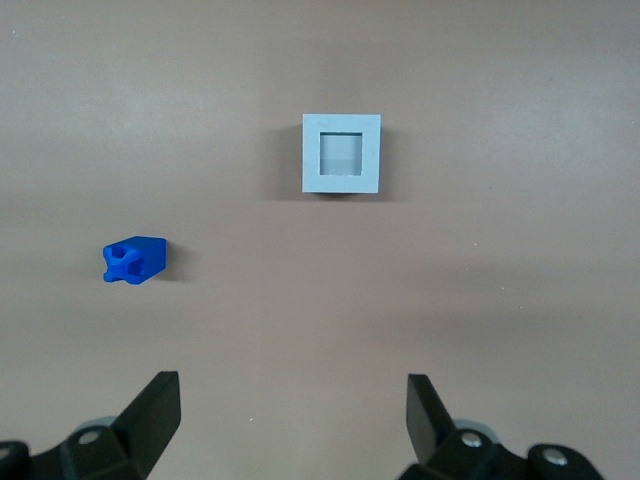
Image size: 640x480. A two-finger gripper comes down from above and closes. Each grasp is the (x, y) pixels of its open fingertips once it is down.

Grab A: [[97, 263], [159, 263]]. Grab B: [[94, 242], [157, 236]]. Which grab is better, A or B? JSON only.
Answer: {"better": "A", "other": "slips"}

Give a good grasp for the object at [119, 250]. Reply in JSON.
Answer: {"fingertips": [[120, 230], [131, 290]]}

